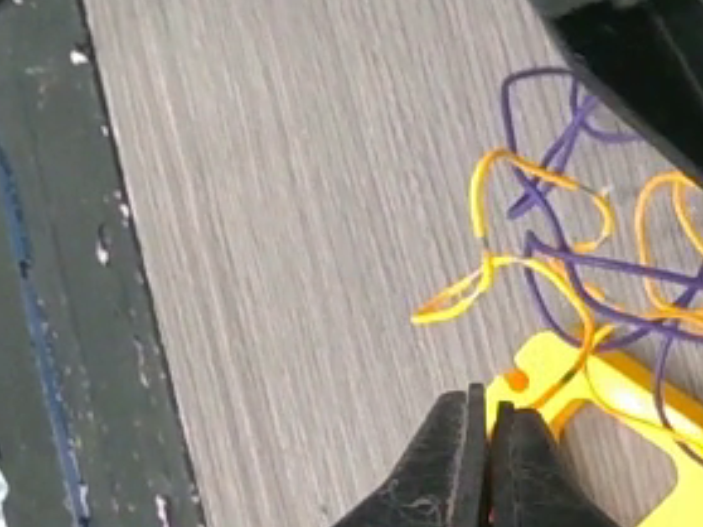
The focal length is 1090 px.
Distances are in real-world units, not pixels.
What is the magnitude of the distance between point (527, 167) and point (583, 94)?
0.024 meters

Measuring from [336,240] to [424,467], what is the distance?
21.7 centimetres

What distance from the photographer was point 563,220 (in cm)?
28.0

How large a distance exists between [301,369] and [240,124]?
79 mm

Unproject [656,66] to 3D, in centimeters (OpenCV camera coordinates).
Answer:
(4.0, -2.6, 13.8)

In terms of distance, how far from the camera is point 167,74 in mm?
373

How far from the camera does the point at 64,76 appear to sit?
1.331 ft

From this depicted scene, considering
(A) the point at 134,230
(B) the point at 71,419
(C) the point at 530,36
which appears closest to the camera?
(C) the point at 530,36

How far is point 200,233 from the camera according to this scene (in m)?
0.368

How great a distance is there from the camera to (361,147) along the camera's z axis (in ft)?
1.057

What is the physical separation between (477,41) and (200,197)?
0.116 meters

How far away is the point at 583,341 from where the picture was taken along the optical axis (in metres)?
0.272

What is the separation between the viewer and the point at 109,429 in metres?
0.402

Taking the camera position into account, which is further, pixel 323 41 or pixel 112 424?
pixel 112 424

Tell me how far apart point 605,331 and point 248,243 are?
0.128m

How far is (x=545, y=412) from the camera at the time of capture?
27.0 cm

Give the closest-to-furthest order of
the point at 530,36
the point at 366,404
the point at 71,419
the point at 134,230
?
the point at 530,36, the point at 366,404, the point at 134,230, the point at 71,419

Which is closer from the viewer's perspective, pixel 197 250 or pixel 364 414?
pixel 364 414

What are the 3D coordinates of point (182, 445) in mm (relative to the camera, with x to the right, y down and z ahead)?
(-56, 62, 379)

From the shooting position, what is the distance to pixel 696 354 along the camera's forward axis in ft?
0.847

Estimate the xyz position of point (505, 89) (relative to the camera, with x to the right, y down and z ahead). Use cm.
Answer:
(4.1, -4.6, 28.9)

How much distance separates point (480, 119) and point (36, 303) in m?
0.204

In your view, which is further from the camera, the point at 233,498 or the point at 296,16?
the point at 233,498
